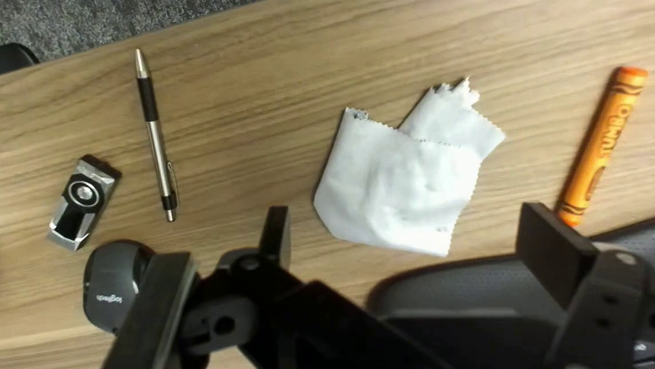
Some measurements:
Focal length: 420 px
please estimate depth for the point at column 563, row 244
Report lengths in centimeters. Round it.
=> ~13 centimeters.
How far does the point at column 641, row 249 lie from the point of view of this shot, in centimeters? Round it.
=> ~31 centimeters.
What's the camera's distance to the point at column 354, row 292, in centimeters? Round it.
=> ~36 centimeters.
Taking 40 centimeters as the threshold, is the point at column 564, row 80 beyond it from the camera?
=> No.
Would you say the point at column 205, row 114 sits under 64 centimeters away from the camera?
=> Yes.
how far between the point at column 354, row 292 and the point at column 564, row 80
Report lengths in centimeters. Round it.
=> ~22 centimeters.
